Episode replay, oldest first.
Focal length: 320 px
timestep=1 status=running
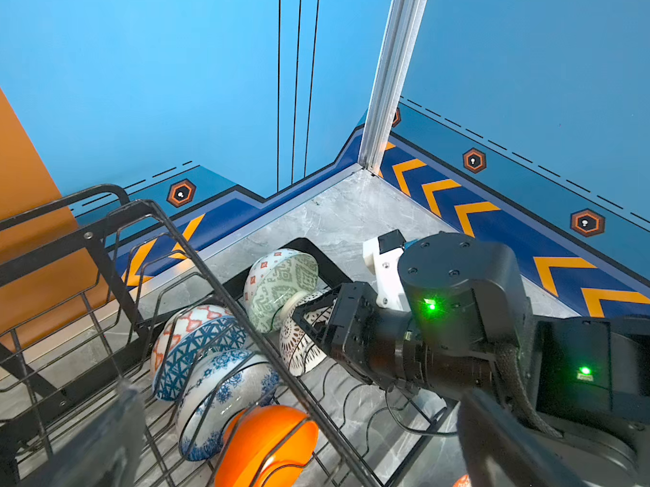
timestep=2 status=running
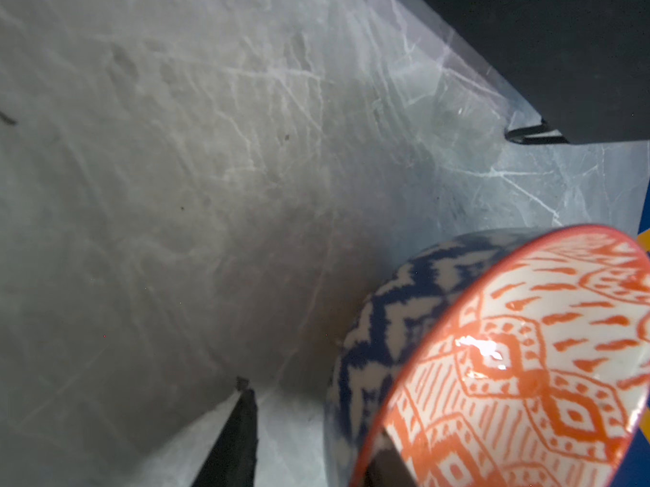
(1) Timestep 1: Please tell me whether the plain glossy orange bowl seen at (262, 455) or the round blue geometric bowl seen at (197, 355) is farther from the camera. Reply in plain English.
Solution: Comparing the plain glossy orange bowl seen at (262, 455) with the round blue geometric bowl seen at (197, 355), the object at greater depth is the round blue geometric bowl.
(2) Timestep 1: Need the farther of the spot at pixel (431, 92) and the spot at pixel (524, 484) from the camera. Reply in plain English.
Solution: Of the spot at pixel (431, 92) and the spot at pixel (524, 484), the one farther from the camera is the spot at pixel (431, 92).
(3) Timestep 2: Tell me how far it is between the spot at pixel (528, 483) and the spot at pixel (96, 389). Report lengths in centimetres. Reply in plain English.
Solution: The estimated distance from the spot at pixel (96, 389) to the spot at pixel (528, 483) is 16.5 cm.
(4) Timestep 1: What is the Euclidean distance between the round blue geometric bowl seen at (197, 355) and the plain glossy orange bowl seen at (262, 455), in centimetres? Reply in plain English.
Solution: The distance separating the round blue geometric bowl seen at (197, 355) and the plain glossy orange bowl seen at (262, 455) is roughly 10.9 cm.
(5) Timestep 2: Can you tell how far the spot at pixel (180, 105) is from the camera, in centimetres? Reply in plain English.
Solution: From the lens, the spot at pixel (180, 105) is about 8.0 cm away.
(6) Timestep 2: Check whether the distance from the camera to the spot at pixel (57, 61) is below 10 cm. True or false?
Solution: True
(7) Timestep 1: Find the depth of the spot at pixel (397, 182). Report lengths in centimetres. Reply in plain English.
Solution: Looking through the camera, the spot at pixel (397, 182) is about 78.9 cm away.
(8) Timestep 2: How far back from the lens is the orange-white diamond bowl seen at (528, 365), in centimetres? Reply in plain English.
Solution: Relative to the camera, the orange-white diamond bowl seen at (528, 365) sits at a depth of 15.3 cm.
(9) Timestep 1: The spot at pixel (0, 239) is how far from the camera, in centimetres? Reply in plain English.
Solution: The spot at pixel (0, 239) lies at roughly 33.4 cm from the camera.
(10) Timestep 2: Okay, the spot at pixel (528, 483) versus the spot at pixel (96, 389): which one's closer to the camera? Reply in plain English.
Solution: The nearer to the camera, of the spot at pixel (528, 483) and the spot at pixel (96, 389), is the spot at pixel (96, 389).
